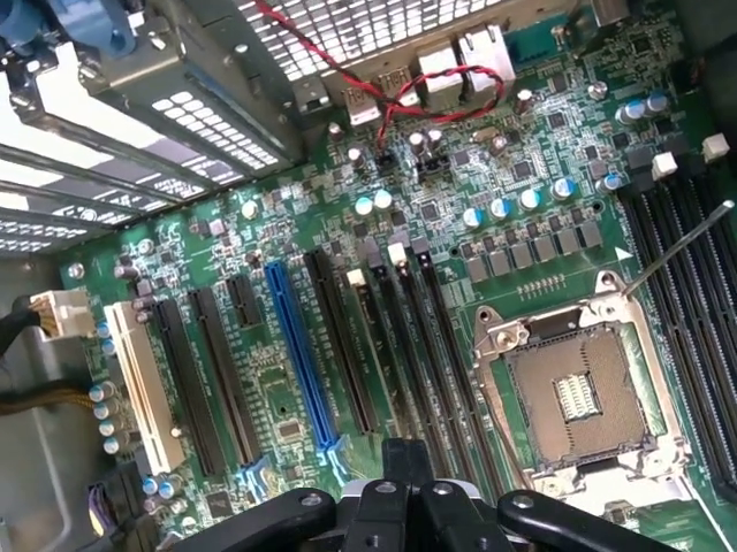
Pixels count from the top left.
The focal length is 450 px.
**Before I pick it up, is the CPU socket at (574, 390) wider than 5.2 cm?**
Yes

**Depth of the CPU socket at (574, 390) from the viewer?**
206 mm

